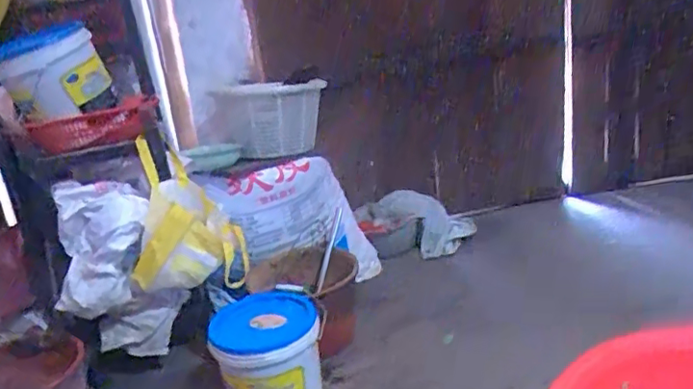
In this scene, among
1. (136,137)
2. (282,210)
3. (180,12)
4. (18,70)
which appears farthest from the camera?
(180,12)

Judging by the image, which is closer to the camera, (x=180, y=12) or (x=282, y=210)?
(x=282, y=210)

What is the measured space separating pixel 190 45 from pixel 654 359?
166.3 cm

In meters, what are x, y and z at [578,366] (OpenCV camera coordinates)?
(0.191, 0.141, 0.478)

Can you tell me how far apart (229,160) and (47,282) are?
54.7cm

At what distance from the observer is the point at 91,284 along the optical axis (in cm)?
135.9

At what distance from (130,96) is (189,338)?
0.634m

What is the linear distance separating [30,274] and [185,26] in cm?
82.7

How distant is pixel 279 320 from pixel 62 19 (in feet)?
2.478

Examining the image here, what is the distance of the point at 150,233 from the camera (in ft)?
4.322

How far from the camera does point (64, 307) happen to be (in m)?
1.384

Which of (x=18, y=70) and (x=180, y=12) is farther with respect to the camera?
(x=180, y=12)

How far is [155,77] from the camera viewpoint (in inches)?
69.93

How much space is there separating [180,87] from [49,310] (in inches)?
28.78

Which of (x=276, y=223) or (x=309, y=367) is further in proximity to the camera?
(x=276, y=223)

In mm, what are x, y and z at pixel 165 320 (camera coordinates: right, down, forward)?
(-437, 302, 1403)

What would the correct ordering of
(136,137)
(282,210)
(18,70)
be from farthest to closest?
(282,210) → (136,137) → (18,70)

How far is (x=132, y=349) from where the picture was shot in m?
1.403

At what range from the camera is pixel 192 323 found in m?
1.399

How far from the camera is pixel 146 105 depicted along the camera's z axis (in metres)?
1.468

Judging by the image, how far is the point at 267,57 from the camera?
1.642m

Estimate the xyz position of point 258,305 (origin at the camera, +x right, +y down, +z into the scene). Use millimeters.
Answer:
(-195, 246, 1288)

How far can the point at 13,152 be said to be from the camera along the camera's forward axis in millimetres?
1362
